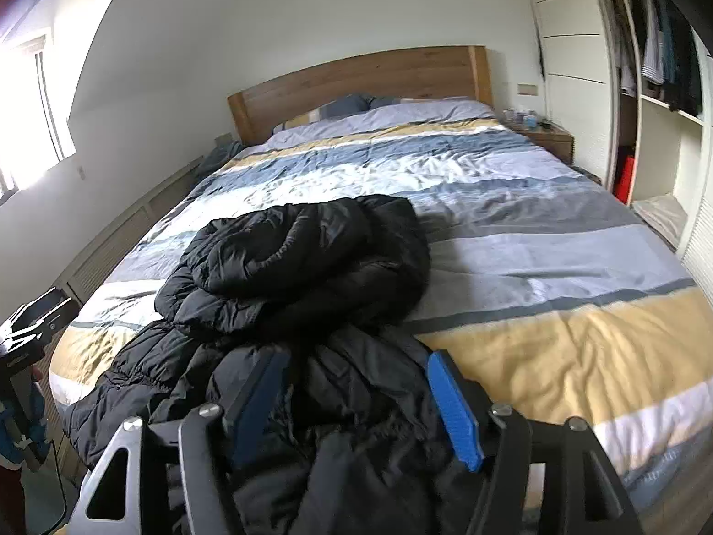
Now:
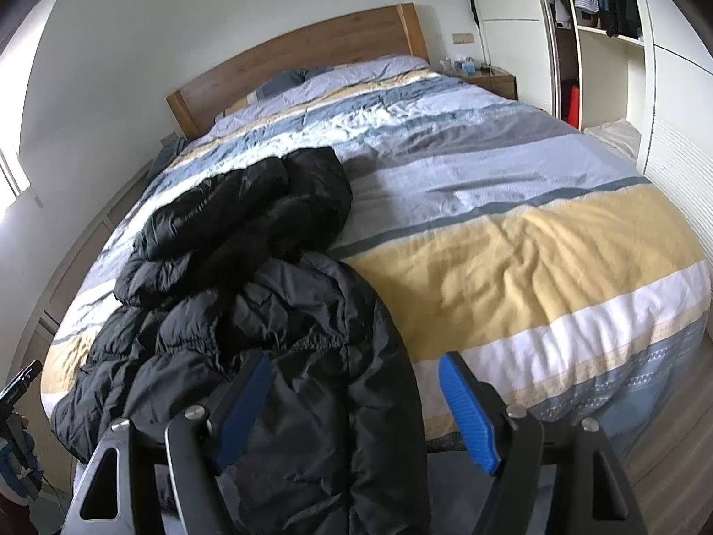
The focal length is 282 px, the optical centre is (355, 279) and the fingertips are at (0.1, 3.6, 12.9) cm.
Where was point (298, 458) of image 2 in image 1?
out of view
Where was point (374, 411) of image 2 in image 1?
[457, 509]
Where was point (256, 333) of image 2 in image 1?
[334, 409]
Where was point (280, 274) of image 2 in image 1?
[361, 348]
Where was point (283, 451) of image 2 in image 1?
out of view
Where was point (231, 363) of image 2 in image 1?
[305, 436]
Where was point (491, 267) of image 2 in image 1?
[556, 368]
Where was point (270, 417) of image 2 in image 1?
[361, 506]
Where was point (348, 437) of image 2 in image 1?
[433, 531]
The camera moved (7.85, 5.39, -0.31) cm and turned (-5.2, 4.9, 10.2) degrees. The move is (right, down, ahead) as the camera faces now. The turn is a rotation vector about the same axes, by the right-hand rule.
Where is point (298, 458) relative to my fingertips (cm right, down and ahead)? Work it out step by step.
In image 1: out of view, so can't triangulate
Depth by eye ≈ 14.7 cm
Right of the camera ≈ -3.5 cm
Down from the camera ≈ 11.1 cm
Offset = (right, down, depth) − fingertips = (-3.5, 11.1, 14.7) − (0.1, 3.6, 12.9) = (-3.6, 7.5, 1.8) cm
Between the fingers? no
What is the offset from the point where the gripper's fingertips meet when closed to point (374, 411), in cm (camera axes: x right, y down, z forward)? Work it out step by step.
In image 1: (457, 509)
Lens distortion: too large to triangulate
Depth by eye ≈ 17.6 cm
Right of the camera ≈ 1.3 cm
Down from the camera ≈ 8.9 cm
Offset = (right, down, depth) − fingertips = (1.3, 8.9, 17.6) − (0.1, 3.6, 12.9) = (1.2, 5.3, 4.7) cm
Between the fingers? no
